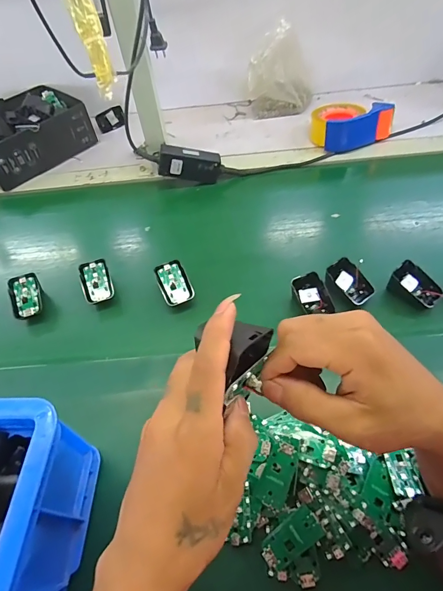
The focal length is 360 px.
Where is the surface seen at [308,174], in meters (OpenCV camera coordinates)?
(0.187, -0.260, 0.776)

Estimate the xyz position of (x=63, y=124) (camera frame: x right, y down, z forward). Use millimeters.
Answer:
(-337, -364, 772)

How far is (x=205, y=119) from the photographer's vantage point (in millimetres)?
876

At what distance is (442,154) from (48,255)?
2.656 feet

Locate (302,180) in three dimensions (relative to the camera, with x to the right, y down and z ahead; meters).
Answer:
(0.177, -0.251, 0.789)

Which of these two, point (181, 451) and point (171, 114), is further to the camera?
point (171, 114)

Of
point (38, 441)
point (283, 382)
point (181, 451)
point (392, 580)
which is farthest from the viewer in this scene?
point (392, 580)

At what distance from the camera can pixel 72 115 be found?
0.778m

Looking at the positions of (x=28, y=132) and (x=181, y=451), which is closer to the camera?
(x=181, y=451)

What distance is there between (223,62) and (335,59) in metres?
0.302

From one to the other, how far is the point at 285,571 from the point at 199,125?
2.804 feet

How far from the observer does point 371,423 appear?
0.209 metres

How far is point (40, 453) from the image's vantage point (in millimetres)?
302

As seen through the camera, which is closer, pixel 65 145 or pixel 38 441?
pixel 38 441

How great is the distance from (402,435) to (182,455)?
12.6cm

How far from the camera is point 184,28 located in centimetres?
96.8

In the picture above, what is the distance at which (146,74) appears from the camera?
1.955 feet

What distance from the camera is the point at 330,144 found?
0.730 m

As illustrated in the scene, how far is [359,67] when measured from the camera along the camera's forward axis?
3.160 ft

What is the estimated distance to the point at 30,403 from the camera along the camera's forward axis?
0.320 metres

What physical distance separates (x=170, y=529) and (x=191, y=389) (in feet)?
0.236

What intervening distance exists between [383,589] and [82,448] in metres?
0.331

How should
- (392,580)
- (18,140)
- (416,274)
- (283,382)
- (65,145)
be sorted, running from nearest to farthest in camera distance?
(283,382) < (392,580) < (416,274) < (18,140) < (65,145)
